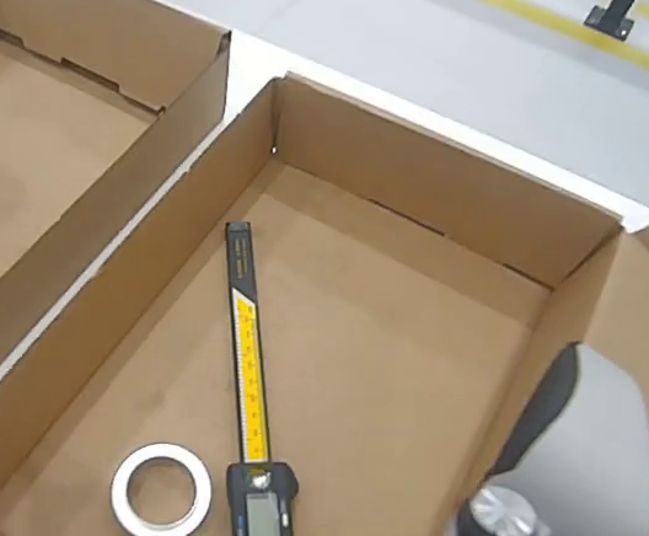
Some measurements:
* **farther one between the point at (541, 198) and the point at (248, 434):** point at (541, 198)
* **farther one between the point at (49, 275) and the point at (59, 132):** point at (59, 132)
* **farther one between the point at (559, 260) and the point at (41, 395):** point at (559, 260)
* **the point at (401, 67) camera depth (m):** 1.865
